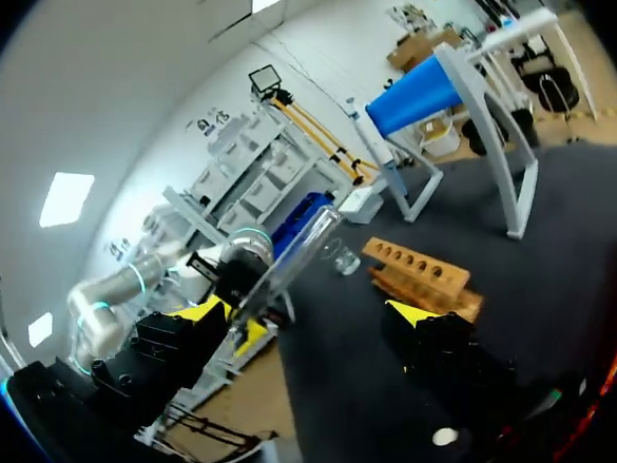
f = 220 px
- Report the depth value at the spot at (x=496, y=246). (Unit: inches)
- Looks like 10.0 inches.
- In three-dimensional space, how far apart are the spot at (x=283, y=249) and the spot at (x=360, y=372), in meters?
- 1.613 meters or so.
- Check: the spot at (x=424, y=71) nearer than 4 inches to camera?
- no
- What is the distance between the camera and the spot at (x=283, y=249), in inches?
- The depth is 74.6 inches.
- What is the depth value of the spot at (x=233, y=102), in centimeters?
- The spot at (x=233, y=102) sits about 218.6 centimeters away.
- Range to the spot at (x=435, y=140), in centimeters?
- Its depth is about 185.1 centimeters.
